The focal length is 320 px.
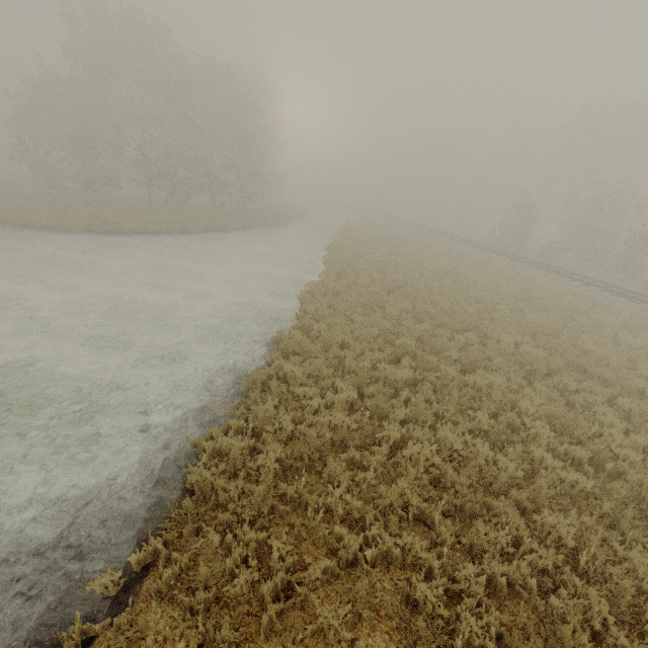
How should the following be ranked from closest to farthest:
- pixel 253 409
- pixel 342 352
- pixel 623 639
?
pixel 623 639 → pixel 253 409 → pixel 342 352

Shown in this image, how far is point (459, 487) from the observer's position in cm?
535

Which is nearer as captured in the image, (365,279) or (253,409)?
(253,409)

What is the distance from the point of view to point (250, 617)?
387 cm

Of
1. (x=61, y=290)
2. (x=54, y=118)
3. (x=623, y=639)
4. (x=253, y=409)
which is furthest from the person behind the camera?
(x=54, y=118)

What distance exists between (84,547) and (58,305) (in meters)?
10.4

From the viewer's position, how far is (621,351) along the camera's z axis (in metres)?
12.2

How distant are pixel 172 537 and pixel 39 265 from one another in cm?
1651

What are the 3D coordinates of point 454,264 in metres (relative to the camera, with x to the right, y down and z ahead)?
(9.33, -4.25, 23.23)

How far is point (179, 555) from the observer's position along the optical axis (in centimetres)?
439

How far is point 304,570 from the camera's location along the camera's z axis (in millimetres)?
4395

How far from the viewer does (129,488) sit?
5.32 m

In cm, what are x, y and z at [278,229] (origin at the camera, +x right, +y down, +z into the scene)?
(-457, -960, 3284)

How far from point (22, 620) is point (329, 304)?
37.1 feet

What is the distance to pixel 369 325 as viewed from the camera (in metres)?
11.6

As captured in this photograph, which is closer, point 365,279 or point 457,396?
point 457,396

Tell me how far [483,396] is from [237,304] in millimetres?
9767

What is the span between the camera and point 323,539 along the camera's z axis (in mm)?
4793

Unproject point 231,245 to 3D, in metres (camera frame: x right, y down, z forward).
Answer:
(-6.77, -5.73, 23.67)

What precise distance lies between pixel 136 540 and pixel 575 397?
33.6ft

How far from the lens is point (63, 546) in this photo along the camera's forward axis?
175 inches

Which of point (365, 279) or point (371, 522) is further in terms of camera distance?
point (365, 279)
